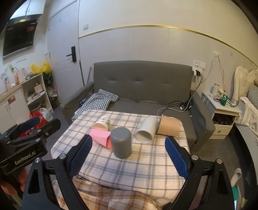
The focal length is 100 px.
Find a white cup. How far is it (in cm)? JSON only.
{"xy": [146, 130], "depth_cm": 35.4}
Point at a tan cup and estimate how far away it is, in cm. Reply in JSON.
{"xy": [168, 127], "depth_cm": 37.0}
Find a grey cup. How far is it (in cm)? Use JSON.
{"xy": [121, 142], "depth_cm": 27.9}
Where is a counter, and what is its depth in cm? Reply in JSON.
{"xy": [145, 163], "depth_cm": 30.3}
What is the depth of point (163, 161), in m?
0.302
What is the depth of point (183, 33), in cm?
71.4
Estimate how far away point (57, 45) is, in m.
1.132
